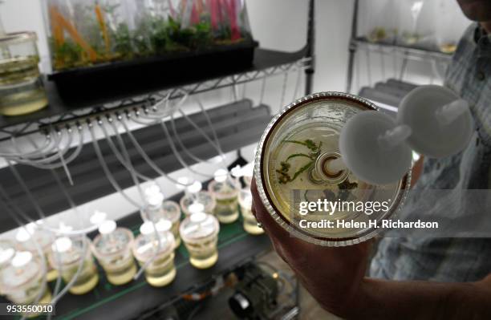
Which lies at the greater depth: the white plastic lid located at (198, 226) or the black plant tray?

The white plastic lid

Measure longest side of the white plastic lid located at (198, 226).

Around 10.6cm

